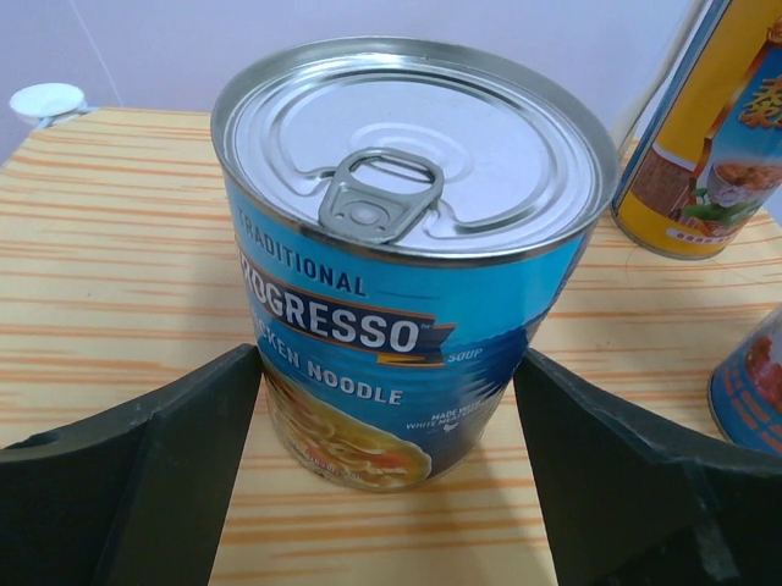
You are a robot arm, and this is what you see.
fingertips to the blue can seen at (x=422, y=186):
7.4 cm
